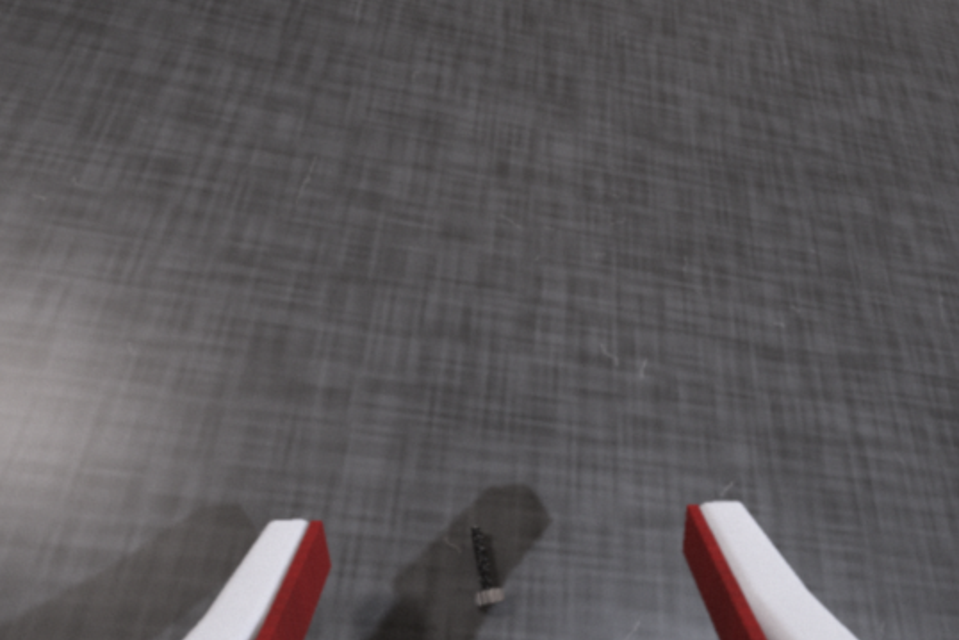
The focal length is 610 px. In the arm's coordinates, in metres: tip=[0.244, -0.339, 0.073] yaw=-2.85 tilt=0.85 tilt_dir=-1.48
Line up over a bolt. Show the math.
Bolt: pixel (483, 573)
Going straight down, the gripper lands at: (479, 558)
Gap right in the image ≈ 0.001 m
Gap up in the image ≈ -0.003 m
Image right, in the arm's axes = (cos(yaw), sin(yaw)) = (cos(-2.85), sin(-2.85)) = (-0.958, -0.287)
Image up, in the arm's axes = (-sin(yaw), cos(yaw)) = (0.287, -0.958)
Move = gap right × image right + gap up × image up = 0.001 × (-0.958, -0.287) + (-0.003) × (0.287, -0.958) = (-0.002, 0.003) m
Target = tip + move = (0.244, -0.339) + (-0.002, 0.003) = (0.242, -0.336) m
Distance to move = √((-0.002)² + 0.003²) = 0.004 m
Lined up already (within 0.02 m)? 0.004 < 0.02, so yes
